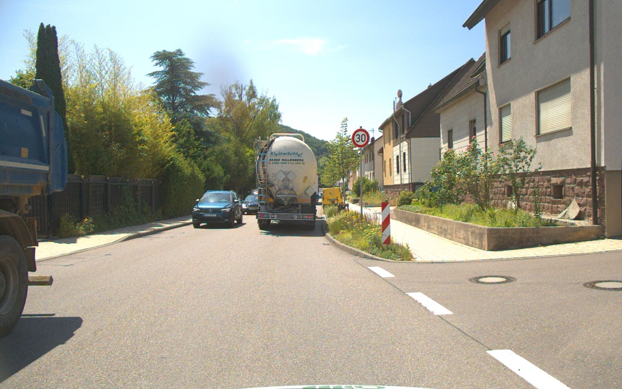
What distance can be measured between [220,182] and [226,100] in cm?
2447

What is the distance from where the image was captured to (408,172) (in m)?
39.1

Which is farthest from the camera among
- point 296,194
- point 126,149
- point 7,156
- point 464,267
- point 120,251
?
point 126,149

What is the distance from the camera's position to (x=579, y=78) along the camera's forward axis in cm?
1327

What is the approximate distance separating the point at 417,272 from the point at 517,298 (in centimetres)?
292

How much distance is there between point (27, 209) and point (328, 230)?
1473 cm

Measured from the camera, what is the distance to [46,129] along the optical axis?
6.52 meters

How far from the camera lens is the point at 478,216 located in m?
14.2

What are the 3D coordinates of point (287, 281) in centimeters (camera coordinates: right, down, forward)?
(-51, 152, 930)

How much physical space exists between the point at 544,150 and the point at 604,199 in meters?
3.43

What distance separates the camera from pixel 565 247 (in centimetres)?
1168

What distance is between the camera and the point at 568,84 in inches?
555

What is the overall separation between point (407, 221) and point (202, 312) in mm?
18352

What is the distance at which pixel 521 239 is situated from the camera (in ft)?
38.9

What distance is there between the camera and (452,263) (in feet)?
35.6

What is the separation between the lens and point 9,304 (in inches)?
220

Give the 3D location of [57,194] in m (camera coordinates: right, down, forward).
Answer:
(-3.41, 0.04, 6.89)

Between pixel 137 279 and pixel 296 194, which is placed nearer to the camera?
pixel 137 279

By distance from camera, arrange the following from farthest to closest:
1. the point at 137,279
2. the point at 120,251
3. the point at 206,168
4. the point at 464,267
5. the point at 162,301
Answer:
the point at 206,168, the point at 120,251, the point at 464,267, the point at 137,279, the point at 162,301

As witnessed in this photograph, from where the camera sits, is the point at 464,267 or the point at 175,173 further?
the point at 175,173

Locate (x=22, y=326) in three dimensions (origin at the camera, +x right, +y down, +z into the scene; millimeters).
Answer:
(-3272, 1435, 5824)

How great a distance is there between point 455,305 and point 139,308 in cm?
425

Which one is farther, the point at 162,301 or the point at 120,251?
the point at 120,251
